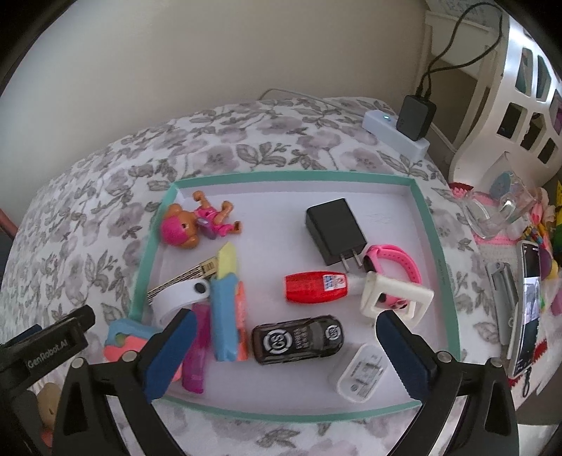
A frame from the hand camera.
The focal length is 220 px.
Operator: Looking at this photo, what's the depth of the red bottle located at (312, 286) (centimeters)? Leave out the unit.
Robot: 17
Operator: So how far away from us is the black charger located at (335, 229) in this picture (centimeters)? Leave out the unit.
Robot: 19
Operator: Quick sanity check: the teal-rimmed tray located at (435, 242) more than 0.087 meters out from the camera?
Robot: Yes
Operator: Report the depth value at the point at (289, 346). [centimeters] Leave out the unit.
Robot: 14
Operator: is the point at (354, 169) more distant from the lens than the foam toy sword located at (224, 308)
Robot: Yes
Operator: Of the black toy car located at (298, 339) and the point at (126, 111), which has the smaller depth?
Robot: black toy car located at (298, 339)
